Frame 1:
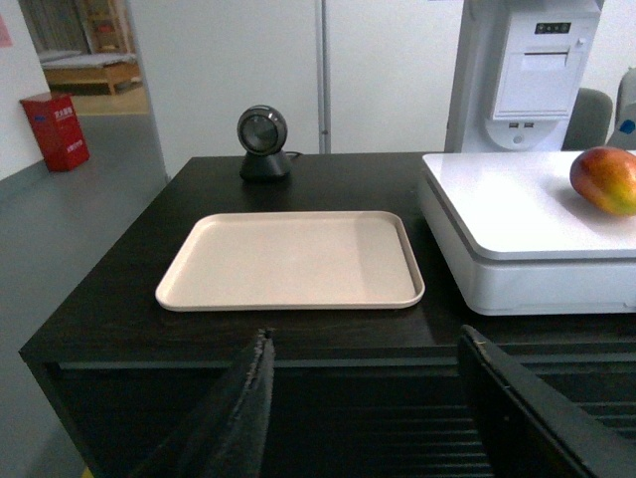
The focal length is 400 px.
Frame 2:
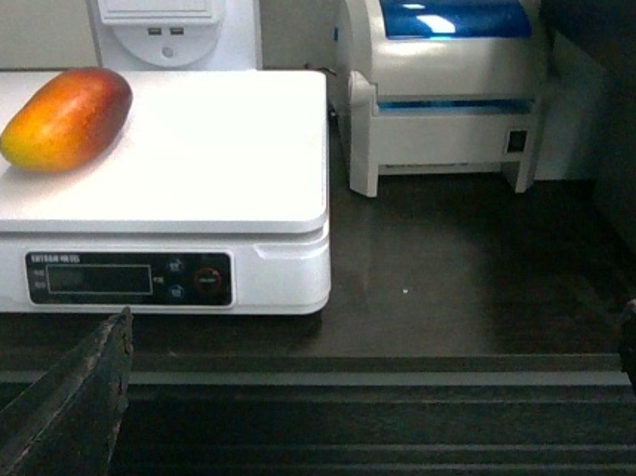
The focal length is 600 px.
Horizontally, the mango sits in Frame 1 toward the right.
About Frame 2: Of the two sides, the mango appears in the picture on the left.
